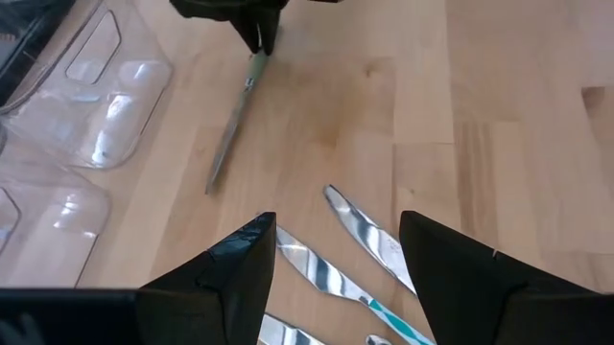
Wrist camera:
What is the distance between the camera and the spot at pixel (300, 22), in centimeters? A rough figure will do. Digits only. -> 35
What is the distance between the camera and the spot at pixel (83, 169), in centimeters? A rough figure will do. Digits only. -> 32
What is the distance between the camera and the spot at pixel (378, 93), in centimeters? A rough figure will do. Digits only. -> 28
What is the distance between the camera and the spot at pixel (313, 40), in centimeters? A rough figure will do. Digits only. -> 33
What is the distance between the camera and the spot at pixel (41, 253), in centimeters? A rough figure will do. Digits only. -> 28
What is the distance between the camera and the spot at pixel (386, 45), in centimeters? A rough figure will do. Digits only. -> 30
